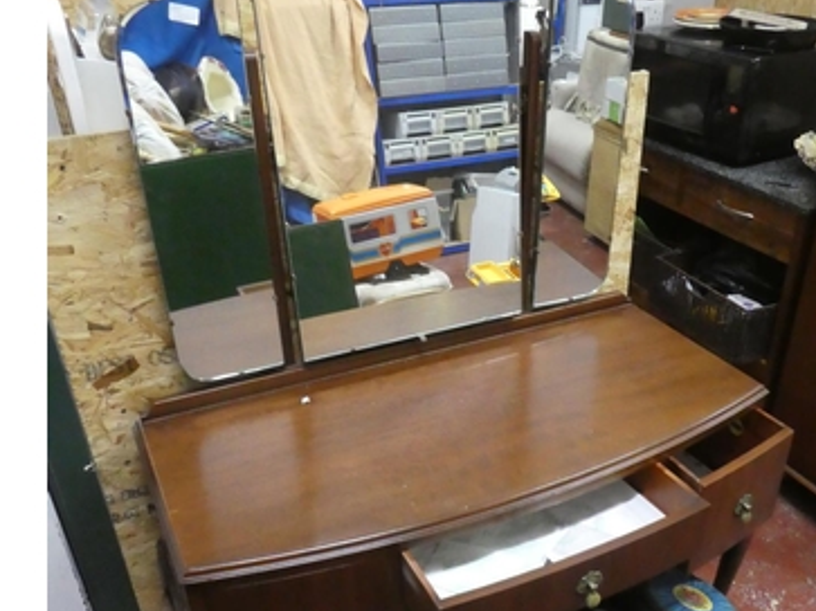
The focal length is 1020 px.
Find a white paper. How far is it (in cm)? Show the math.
Position in the image: (531, 540)
Endpoints: (423, 571), (659, 508)
Apparent size = √((659 - 423)² + (571 - 508)²) = 244 px
Actual size ≈ 37.5 cm
Distance = focal length · actual size / apparent size = 1020 · 37.5 / 244 = 156.8 cm
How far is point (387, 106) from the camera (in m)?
1.607
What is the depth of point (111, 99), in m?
1.450
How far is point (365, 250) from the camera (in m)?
1.672
